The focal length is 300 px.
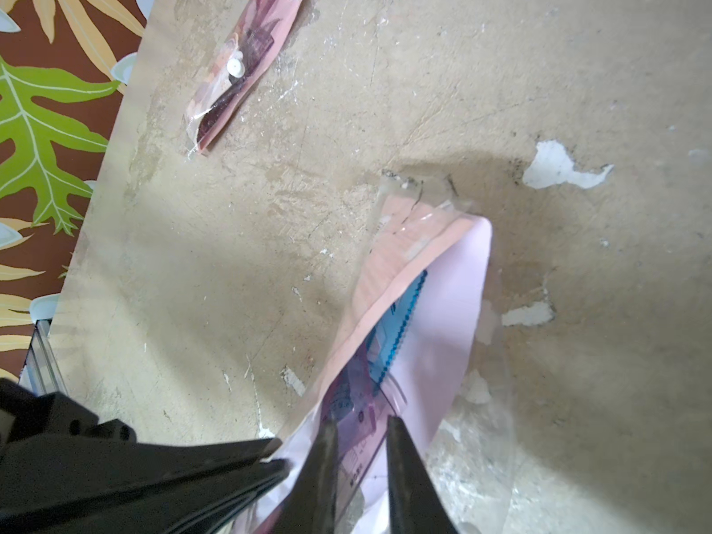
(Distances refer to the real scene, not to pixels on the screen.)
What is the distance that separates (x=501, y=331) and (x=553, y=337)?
0.063ft

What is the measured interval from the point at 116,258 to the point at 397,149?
37.6 cm

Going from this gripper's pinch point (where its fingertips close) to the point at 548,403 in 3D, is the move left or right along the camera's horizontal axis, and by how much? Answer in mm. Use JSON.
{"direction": "right", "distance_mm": 76}

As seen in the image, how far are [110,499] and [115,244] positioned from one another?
0.374m

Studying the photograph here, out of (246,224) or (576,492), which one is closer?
(576,492)

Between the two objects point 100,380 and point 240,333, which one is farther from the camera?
point 100,380

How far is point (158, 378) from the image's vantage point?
0.918 feet

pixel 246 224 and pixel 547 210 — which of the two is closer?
pixel 547 210

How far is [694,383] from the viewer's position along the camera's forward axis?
0.099m

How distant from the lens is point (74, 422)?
0.134m

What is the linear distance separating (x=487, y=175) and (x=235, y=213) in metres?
0.197

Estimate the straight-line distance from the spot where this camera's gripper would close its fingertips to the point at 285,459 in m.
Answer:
0.038

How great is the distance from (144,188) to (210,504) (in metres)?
0.362

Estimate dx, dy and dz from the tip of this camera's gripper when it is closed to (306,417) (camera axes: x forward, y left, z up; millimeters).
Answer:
(19, 20, -3)

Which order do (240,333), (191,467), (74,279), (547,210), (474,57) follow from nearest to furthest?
1. (191,467)
2. (547,210)
3. (474,57)
4. (240,333)
5. (74,279)

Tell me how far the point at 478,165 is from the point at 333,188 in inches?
3.53

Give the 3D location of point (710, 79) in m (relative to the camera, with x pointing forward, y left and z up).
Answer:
(0.107, -0.128, 0.063)

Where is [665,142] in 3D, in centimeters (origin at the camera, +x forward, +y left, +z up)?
(11.1, -11.6, 4.4)

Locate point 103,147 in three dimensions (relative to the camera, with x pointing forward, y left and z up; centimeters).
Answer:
(48.5, 40.7, 18.0)

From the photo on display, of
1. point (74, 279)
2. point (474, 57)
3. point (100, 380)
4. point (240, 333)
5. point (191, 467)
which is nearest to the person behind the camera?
point (191, 467)

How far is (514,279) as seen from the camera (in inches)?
5.19

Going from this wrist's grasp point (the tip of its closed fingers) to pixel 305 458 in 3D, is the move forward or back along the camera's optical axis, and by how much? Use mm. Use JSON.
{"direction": "back", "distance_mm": 20}

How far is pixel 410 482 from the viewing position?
0.069 meters

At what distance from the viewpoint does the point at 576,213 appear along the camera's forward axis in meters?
0.123

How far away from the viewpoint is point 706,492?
9.5 centimetres

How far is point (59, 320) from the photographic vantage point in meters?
0.452

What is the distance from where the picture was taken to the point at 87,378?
369 millimetres
